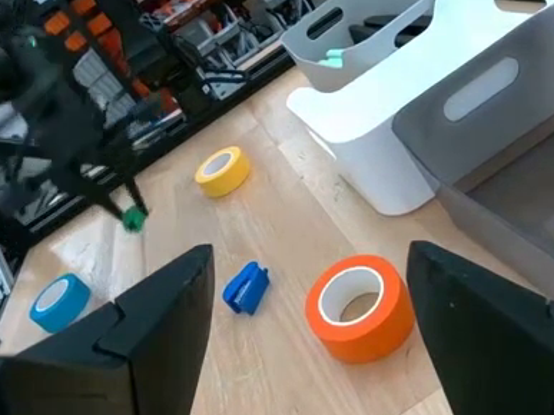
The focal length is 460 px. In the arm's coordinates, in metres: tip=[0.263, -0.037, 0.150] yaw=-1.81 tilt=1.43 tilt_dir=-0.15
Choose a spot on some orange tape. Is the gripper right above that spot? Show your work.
Orange tape: at (360, 341)
Going straight down, the gripper lands: below the image
Error right in the image ≈ -0.036 m
Error up in the image ≈ 0.091 m
Image right, in the arm's axes = (cos(yaw), sin(yaw)) = (cos(-1.81), sin(-1.81)) = (-0.237, -0.972)
Image up, in the arm's axes = (-sin(yaw), cos(yaw)) = (0.972, -0.237)
Move = error right × image right + error up × image up = -0.036 × (-0.237, -0.972) + 0.091 × (0.972, -0.237) = (0.097, 0.013) m
Goal = tip + move = (0.263, -0.037) + (0.097, 0.013) = (0.360, -0.024) m
Distance to move = √(0.097² + 0.013²) = 0.098 m
Lined up (within 0.02 m)? 0.098 ≥ 0.02, so no
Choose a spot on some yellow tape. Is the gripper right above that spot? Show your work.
Yellow tape: at (224, 171)
Going straight down, the gripper lands: below the image
Error right in the image ≈ -0.141 m
Error up in the image ≈ 0.361 m
Image right, in the arm's axes = (cos(yaw), sin(yaw)) = (cos(-1.81), sin(-1.81)) = (-0.237, -0.972)
Image up, in the arm's axes = (-sin(yaw), cos(yaw)) = (0.972, -0.237)
Move = error right × image right + error up × image up = -0.141 × (-0.237, -0.972) + 0.361 × (0.972, -0.237) = (0.384, 0.051) m
Goal = tip + move = (0.263, -0.037) + (0.384, 0.051) = (0.647, 0.014) m
Distance to move = √(0.384² + 0.051²) = 0.387 m
Lined up (within 0.02 m)? 0.387 ≥ 0.02, so no
